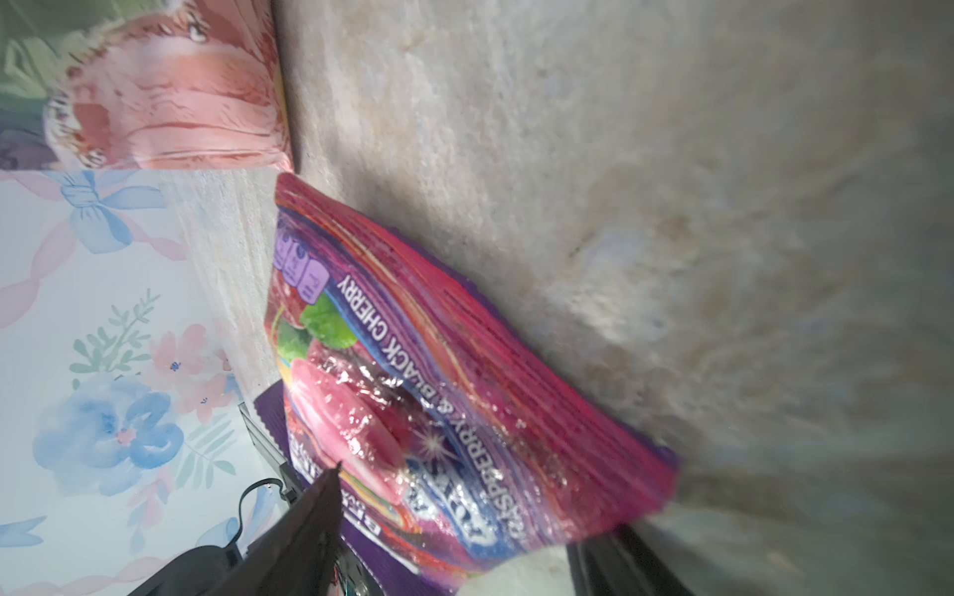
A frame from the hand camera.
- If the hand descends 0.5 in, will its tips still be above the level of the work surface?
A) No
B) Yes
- B)
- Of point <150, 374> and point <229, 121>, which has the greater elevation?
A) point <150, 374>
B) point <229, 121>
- A)
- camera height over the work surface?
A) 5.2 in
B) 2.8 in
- B)
